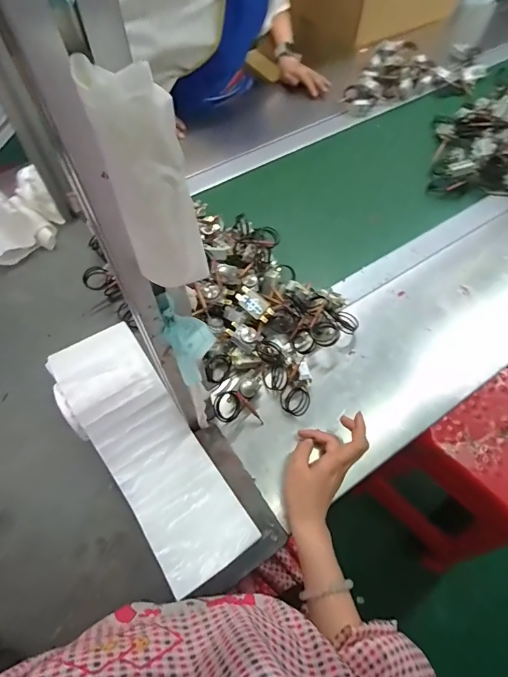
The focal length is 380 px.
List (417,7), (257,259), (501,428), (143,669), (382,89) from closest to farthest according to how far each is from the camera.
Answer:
(143,669)
(257,259)
(501,428)
(382,89)
(417,7)

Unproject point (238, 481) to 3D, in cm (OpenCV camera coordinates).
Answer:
(-1.9, 18.0, 48.1)

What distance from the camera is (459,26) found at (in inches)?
47.20

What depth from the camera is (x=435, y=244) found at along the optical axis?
27.73 inches

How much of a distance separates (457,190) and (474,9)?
0.878 metres

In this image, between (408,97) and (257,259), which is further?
(408,97)

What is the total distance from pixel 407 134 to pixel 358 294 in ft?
1.534

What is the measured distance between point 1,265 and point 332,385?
22.76 inches

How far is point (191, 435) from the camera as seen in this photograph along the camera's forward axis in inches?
19.47

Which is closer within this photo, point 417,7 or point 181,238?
point 181,238

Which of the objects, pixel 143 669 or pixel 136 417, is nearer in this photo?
pixel 143 669

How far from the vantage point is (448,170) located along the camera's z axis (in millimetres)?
765

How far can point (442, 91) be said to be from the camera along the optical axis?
944mm

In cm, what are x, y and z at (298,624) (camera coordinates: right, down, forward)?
(3.8, 24.8, 33.0)

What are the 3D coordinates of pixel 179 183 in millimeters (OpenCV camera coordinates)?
(-36, -75, 185)

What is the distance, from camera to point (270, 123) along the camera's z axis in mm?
984

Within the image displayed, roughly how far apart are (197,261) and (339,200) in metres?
0.683

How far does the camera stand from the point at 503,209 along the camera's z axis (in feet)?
2.403

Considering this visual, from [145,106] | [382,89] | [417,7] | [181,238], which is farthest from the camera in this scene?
[417,7]

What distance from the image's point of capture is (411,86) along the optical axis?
2.998ft

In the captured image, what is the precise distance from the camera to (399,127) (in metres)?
0.866

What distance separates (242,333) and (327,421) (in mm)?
172

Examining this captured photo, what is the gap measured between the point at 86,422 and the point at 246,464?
211mm
